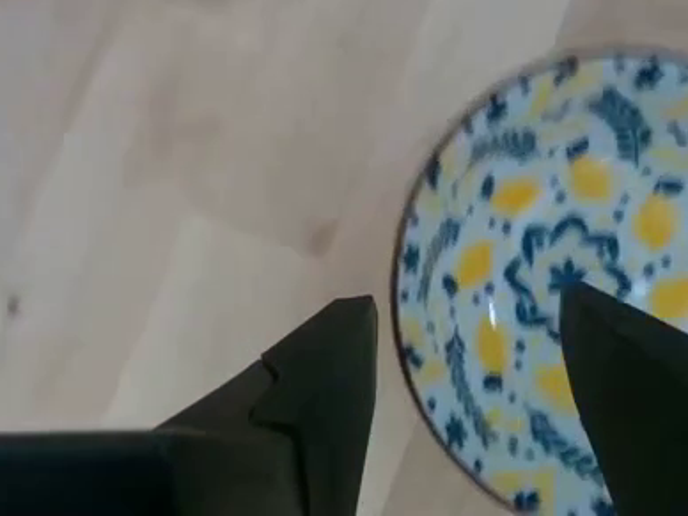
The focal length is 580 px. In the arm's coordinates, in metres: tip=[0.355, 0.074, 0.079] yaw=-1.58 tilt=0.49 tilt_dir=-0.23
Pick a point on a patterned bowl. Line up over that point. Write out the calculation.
Patterned bowl: at (623, 178)
Where the gripper would land: (409, 292)
Gap right in the image: about 0.070 m
Gap up in the image: about 0.038 m
Image right, in the arm's axes = (cos(yaw), sin(yaw)) = (cos(-1.58), sin(-1.58)) = (-0.009, -1.000)
Image up, in the arm's axes = (-sin(yaw), cos(yaw)) = (1.000, -0.009)
Move = gap right * image right + gap up * image up = 0.070 * (-0.009, -1.000) + 0.038 * (1.000, -0.009) = (0.037, -0.070) m
New position = tip + move = (0.355, 0.074) + (0.037, -0.070) = (0.392, 0.004) m
Distance to move = sqrt(0.037^2 + (-0.070)^2) = 0.079 m
Lined up to begin with (within 0.02 m)? 0.079 >= 0.02, so no
